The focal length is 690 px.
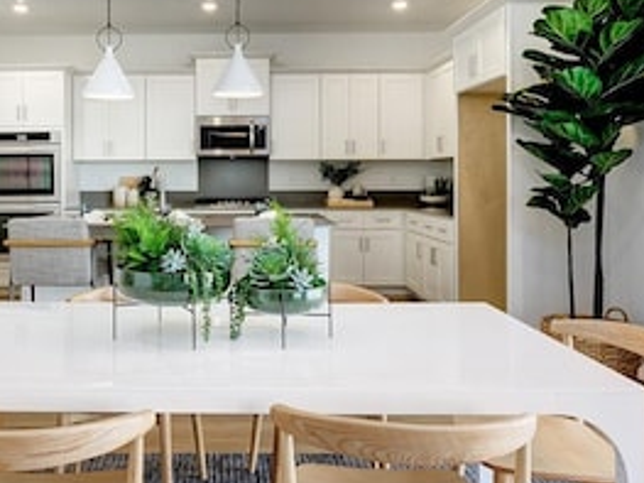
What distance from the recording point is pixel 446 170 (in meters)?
7.14

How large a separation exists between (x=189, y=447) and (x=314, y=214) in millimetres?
3469

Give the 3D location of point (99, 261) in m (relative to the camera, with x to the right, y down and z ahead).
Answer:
(-1.70, 0.14, 5.08)

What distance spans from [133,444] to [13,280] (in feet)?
11.7

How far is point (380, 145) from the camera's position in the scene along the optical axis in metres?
6.88

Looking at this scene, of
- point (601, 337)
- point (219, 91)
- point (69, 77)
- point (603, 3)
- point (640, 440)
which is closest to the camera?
point (640, 440)

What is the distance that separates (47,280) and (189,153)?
2559mm

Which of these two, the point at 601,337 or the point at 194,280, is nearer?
the point at 194,280

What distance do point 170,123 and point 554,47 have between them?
13.2 feet

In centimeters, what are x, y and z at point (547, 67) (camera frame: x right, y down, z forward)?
(116, -93, 374)

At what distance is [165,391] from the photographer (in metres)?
1.50

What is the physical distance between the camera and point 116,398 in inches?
58.3

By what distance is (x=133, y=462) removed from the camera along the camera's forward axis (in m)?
1.32

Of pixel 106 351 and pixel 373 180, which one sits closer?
pixel 106 351

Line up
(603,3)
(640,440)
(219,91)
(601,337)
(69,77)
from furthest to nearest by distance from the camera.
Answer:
(69,77)
(219,91)
(603,3)
(601,337)
(640,440)

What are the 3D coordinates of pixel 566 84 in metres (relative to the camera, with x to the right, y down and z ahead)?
(1.18, -0.79, 3.52)

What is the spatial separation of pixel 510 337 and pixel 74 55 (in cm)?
599

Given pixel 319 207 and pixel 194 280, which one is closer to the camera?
pixel 194 280

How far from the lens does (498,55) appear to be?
430 cm

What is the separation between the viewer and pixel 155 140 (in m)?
6.62

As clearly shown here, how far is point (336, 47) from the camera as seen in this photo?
6.98m

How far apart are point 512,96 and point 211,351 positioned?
2672 millimetres

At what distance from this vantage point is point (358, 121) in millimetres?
6833
